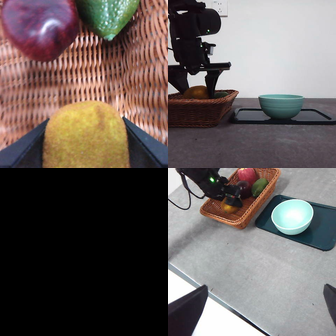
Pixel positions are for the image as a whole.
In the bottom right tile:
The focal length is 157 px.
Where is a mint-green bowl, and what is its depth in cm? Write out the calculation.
Location: (292, 216)
Edges: (278, 230), (306, 202)
Size in the image = √((306 - 278)² + (230 - 202)²) = 40 px
Physical size ≈ 12.0 cm
Depth = focal length · physical size / size in the image = 157 · 12.0 / 40 = 47.1 cm
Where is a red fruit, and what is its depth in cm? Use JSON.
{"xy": [245, 174], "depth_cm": 59.1}
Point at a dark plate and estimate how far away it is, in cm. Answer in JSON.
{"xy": [326, 234], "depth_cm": 45.8}
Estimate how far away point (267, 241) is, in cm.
49.4
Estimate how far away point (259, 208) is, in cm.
57.9
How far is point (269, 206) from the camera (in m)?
0.571
